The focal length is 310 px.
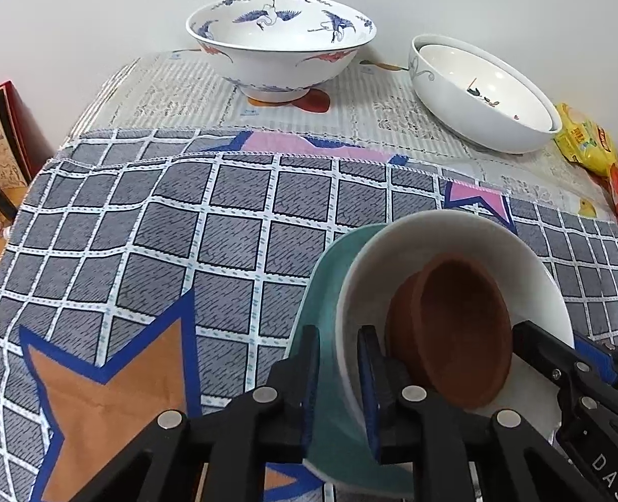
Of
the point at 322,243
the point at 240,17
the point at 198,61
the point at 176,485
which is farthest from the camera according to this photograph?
the point at 198,61

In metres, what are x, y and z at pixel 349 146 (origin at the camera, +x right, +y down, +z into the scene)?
(0.031, -0.085, 0.240)

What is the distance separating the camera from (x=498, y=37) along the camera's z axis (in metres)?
0.297

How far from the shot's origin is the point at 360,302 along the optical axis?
0.383ft

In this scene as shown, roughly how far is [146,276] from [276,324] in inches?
3.22

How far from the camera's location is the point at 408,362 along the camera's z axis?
0.101m

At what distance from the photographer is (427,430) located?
0.060 m

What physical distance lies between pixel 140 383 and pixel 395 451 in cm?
13.3

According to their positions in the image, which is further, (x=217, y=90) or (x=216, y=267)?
(x=217, y=90)

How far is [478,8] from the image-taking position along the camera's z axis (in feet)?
0.878

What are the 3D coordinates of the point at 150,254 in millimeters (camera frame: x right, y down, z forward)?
(-96, 2, 170)

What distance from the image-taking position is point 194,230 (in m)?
0.190

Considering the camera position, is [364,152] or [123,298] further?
[364,152]

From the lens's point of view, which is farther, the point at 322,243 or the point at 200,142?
the point at 200,142

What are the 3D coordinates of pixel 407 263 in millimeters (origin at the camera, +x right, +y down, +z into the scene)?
(43, 5, 131)

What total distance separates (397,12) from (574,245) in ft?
1.140

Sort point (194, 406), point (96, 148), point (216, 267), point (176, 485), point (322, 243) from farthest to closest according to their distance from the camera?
1. point (96, 148)
2. point (322, 243)
3. point (216, 267)
4. point (194, 406)
5. point (176, 485)

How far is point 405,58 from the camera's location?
34.8 cm

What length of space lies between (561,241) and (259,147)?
11.73 inches

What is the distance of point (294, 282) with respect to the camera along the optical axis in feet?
0.622

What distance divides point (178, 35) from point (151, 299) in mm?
356

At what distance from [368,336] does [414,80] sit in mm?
279

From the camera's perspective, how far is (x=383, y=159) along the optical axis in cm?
23.8
